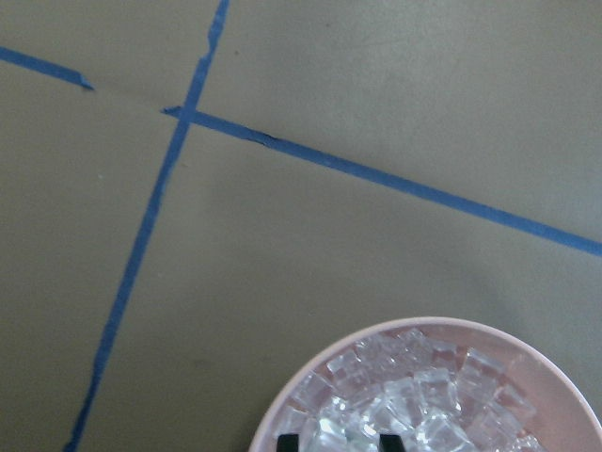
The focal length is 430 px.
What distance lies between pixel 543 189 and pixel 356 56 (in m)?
0.18

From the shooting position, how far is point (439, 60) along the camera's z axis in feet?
1.12

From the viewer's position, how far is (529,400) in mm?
268

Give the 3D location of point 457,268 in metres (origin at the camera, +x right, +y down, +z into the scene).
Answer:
(0.118, 0.034, 0.332)

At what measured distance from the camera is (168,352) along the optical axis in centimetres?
32.1

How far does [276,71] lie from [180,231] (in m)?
0.14

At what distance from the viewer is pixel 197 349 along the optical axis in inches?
12.68

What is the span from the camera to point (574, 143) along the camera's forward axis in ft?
1.12

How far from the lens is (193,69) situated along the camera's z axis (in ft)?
1.10

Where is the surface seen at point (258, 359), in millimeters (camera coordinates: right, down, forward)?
(-33, 100, 323)

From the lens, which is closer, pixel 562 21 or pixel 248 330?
pixel 248 330

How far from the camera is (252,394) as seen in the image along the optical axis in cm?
32.1

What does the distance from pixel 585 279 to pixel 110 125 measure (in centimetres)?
38.3

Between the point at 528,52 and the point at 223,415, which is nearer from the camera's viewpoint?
the point at 223,415

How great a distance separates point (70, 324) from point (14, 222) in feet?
0.28

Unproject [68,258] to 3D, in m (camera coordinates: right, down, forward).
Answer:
(-0.174, 0.025, 0.324)

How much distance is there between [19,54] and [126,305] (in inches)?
8.28

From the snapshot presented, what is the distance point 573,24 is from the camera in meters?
0.35

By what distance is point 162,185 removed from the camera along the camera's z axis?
330 millimetres

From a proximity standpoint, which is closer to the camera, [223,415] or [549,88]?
[223,415]

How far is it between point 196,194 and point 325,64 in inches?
5.61
